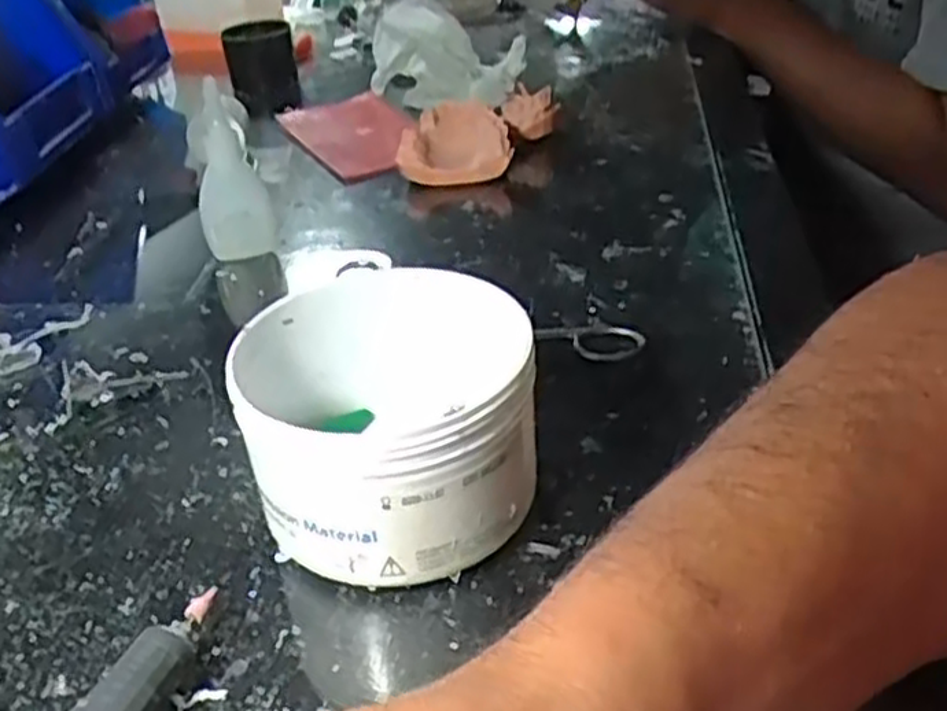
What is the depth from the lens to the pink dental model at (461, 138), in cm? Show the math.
Edge pixels: (397, 149), (513, 149)
True size across the view ≈ 6.7 cm
Apparent size = 513 - 397 = 116 px
Focal length ≈ 930 px
Distance from the camera = focal length × true size / apparent size = 930 × 6.7 / 116 = 53.7 cm
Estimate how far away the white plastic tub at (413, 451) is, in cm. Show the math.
Edge pixels: (381, 268), (381, 587)
True size across the view ≈ 10.2 cm
Apparent size = 587 - 268 = 319 px
Distance from the camera = focal length × true size / apparent size = 930 × 10.2 / 319 = 29.7 cm
